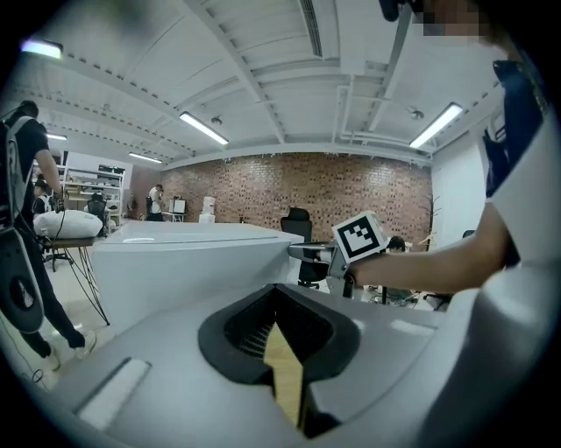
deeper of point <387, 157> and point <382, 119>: point <387, 157>
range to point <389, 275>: 0.6 ft
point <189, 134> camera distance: 8.9 ft
